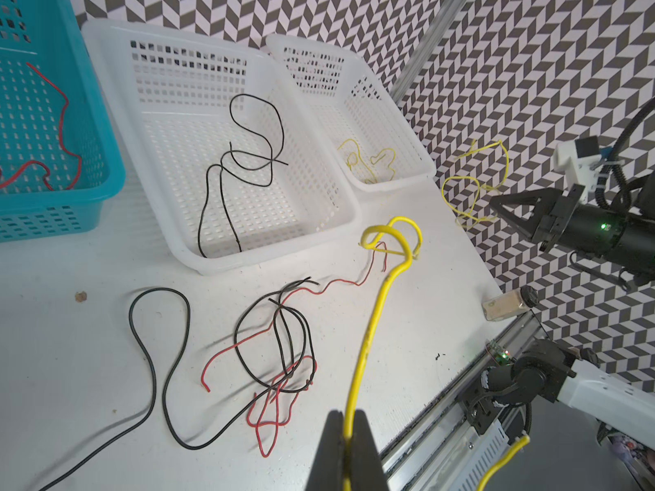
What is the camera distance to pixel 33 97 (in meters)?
0.405

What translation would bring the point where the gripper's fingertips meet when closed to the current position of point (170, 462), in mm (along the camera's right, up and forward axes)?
(-165, -152, 185)

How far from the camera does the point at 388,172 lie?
679mm

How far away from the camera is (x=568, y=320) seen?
63.1 centimetres

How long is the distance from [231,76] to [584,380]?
0.719 meters

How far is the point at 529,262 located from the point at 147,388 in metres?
0.815

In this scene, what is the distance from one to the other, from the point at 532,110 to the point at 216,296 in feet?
2.508

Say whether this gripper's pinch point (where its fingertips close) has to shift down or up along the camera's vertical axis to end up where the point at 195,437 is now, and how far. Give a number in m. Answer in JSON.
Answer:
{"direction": "down", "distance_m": 0.141}

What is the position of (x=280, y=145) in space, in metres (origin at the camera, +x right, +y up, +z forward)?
(-0.082, 0.168, 0.520)

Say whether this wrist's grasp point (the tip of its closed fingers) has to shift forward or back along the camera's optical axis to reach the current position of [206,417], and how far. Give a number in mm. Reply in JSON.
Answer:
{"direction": "forward", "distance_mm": 219}

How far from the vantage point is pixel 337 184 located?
1.460 feet

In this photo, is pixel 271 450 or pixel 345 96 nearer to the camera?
pixel 271 450

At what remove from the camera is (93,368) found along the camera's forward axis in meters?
0.293

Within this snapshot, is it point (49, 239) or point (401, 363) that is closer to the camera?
point (49, 239)

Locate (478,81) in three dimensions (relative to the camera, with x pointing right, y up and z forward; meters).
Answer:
(0.388, 0.390, 0.717)

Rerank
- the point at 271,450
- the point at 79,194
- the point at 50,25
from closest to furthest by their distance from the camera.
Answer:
1. the point at 79,194
2. the point at 271,450
3. the point at 50,25

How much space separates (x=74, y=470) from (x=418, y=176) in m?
0.616

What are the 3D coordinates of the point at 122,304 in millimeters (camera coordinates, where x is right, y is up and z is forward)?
(-246, -68, 336)

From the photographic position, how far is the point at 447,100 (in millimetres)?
786

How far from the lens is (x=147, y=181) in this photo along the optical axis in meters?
0.298

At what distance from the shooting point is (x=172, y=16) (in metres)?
0.500

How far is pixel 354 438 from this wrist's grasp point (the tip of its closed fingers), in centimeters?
2.1

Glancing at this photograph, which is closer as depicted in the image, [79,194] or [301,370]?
[79,194]

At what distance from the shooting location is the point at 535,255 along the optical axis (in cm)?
66.8

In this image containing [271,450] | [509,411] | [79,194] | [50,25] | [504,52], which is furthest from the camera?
[504,52]

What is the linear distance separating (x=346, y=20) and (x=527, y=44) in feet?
1.326

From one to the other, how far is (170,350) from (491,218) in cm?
77.6
